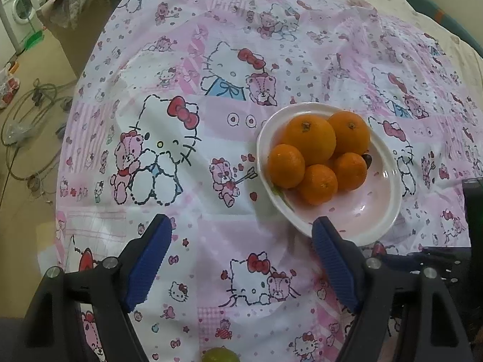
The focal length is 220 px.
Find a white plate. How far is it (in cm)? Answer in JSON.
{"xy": [363, 214], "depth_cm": 22.7}
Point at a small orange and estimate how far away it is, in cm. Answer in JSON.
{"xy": [286, 163], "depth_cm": 20.4}
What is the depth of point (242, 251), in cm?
19.3
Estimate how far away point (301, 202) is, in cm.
22.6
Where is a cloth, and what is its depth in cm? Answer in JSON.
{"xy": [151, 143], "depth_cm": 22.4}
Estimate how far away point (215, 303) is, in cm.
16.2
